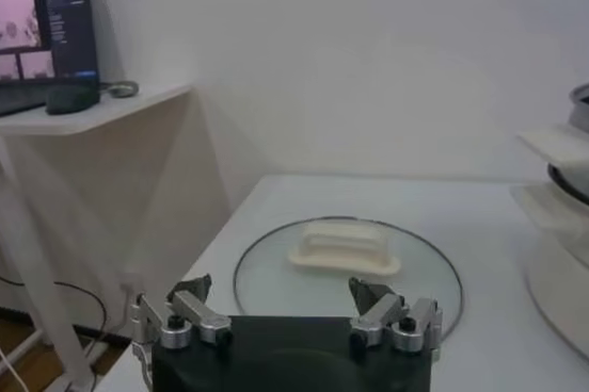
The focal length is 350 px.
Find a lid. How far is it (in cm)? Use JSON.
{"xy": [282, 288], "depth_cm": 44.2}
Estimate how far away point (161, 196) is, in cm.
92.0
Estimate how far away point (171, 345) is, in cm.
14.7
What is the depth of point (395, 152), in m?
0.690
